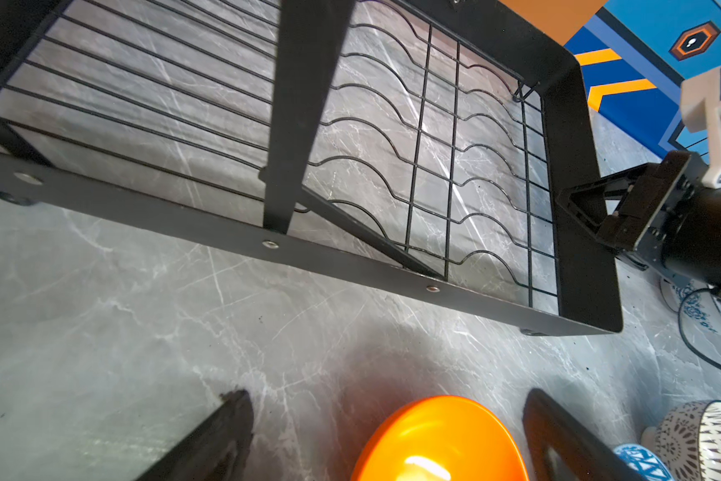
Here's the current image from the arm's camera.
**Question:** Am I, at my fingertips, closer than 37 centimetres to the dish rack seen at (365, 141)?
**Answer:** yes

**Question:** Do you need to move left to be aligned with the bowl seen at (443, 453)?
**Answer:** no

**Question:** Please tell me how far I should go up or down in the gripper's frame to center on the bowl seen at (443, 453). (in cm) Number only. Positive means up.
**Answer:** -9.6

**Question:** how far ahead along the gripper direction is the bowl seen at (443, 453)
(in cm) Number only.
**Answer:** 3.9

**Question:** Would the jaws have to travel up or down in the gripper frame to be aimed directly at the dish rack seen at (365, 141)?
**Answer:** up

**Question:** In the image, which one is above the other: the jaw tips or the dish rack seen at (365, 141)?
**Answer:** the dish rack seen at (365, 141)

